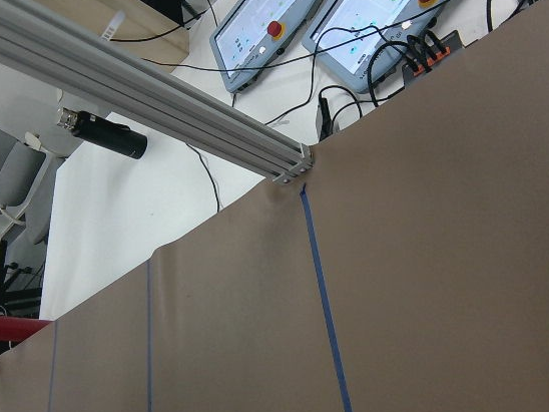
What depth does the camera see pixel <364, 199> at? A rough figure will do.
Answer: roughly 57 cm
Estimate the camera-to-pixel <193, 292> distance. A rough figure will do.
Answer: roughly 77 cm
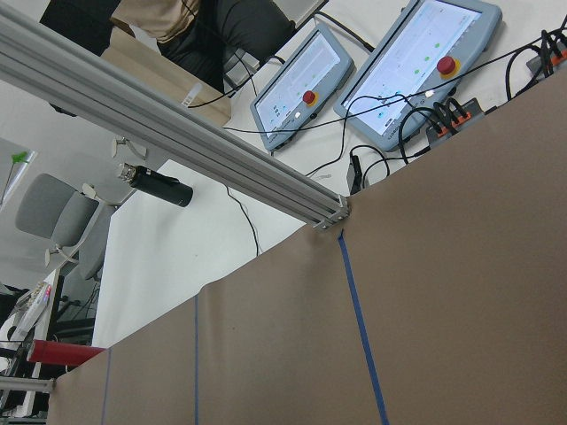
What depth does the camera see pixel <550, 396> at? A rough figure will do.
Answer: roughly 39 cm
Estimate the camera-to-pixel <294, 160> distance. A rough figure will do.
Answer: roughly 98 cm
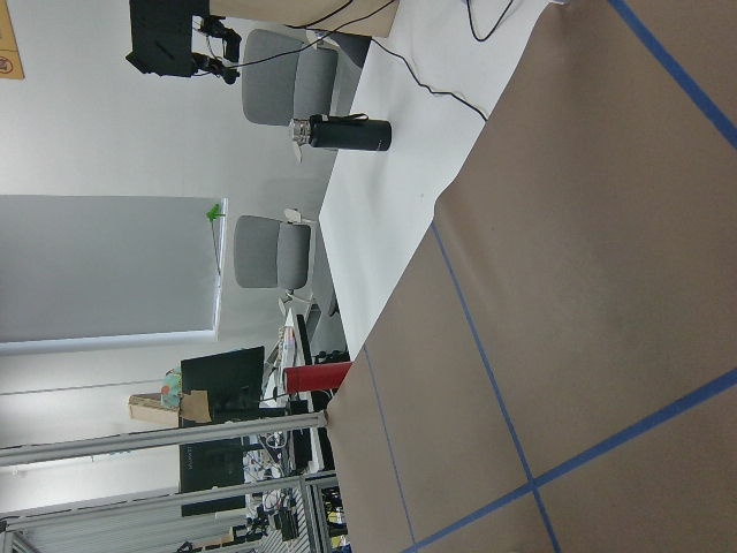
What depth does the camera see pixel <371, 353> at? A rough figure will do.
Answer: roughly 110 cm
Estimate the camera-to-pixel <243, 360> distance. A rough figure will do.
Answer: roughly 212 cm
